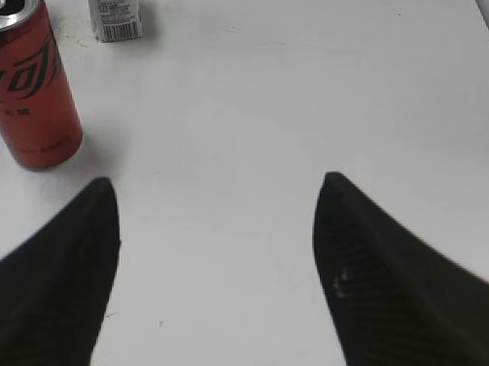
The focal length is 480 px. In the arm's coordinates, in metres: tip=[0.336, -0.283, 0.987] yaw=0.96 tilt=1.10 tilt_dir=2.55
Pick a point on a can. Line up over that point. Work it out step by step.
Can: pixel (17, 73)
Going straight down, the gripper lands: below the image
Gap right in the image ≈ -0.123 m
Gap up in the image ≈ 0.146 m
Image right, in the arm's axes = (cos(yaw), sin(yaw)) = (cos(0.96), sin(0.96)) = (0.574, 0.819)
Image up, in the arm's axes = (-sin(yaw), cos(yaw)) = (-0.819, 0.574)
Move = gap right × image right + gap up × image up = -0.123 × (0.574, 0.819) + 0.146 × (-0.819, 0.574) = (-0.190, -0.017) m
Target = tip + move = (0.336, -0.283) + (-0.190, -0.017) = (0.146, -0.300) m
Length of the move = √((-0.190)² + (-0.017)²) = 0.191 m
Lined up before the move (within 0.02 m)? 0.191 ≥ 0.02, so no
